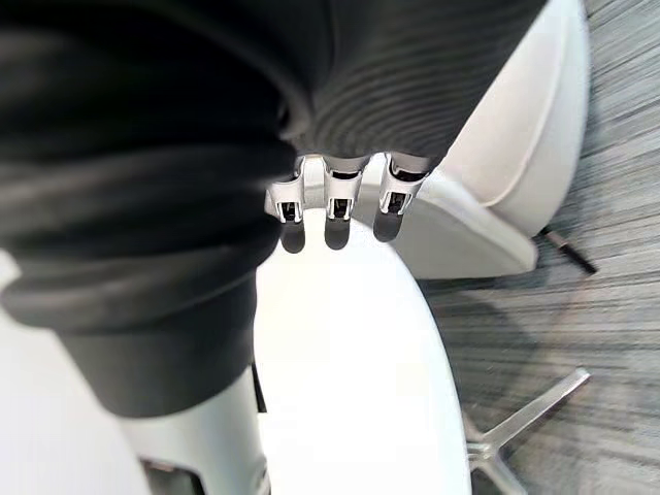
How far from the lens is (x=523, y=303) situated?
64.7 centimetres

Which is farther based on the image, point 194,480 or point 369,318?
point 369,318

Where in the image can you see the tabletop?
[352, 340]

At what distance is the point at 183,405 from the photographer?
60mm

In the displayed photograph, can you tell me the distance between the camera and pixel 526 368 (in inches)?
23.96

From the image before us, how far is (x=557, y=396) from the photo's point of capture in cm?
54.4

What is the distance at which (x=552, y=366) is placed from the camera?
57.4 centimetres

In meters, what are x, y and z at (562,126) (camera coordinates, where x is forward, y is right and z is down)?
(0.424, 0.331, -0.183)

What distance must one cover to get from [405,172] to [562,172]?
46.7cm

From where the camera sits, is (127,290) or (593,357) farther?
(593,357)

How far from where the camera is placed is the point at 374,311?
0.738ft

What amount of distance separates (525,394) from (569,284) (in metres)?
0.226

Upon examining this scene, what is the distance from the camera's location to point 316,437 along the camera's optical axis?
0.221 m

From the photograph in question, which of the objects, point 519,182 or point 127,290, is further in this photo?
point 519,182

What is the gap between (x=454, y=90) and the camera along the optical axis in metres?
0.065

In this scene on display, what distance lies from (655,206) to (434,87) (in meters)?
0.700

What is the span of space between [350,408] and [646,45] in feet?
2.920

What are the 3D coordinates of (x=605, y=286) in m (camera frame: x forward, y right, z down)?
(0.539, 0.497, 0.045)
